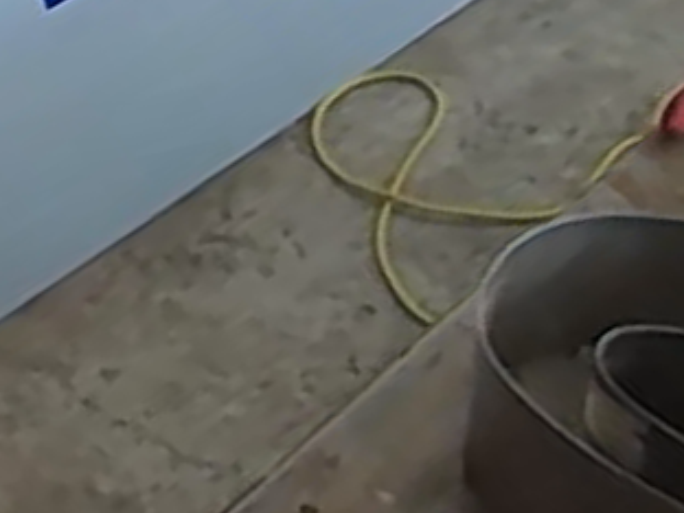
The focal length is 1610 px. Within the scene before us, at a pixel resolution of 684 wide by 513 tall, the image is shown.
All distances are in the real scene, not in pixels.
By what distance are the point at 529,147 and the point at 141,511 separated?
644 millimetres

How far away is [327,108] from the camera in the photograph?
176.1 cm

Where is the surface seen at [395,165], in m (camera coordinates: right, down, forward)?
(0.057, -0.097, 1.711)

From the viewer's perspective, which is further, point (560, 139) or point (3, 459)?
point (560, 139)

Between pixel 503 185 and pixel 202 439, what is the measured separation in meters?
0.50

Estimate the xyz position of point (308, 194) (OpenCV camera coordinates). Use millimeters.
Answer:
(-35, -65, 1679)

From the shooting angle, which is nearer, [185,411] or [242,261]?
[185,411]

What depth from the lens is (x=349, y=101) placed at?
1.79 m

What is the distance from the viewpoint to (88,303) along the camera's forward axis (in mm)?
1516

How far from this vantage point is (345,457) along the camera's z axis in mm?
422

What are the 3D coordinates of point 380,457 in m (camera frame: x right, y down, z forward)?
(0.010, 0.052, 0.421)

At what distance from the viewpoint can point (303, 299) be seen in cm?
156.1

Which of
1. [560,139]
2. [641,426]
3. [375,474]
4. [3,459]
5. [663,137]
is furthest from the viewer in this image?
[560,139]

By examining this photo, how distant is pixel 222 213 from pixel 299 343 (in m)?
0.21

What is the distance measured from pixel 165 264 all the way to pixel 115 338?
0.12 metres

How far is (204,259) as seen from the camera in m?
1.61

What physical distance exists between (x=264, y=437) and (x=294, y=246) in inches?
11.02

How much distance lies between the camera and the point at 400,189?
1.68 m

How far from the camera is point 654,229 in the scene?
0.42 meters

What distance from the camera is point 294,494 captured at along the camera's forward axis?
0.41 meters

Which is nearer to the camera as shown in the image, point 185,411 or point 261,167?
point 185,411

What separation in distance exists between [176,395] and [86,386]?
0.281 ft

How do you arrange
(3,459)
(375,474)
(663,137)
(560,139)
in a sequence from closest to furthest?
(375,474)
(663,137)
(3,459)
(560,139)
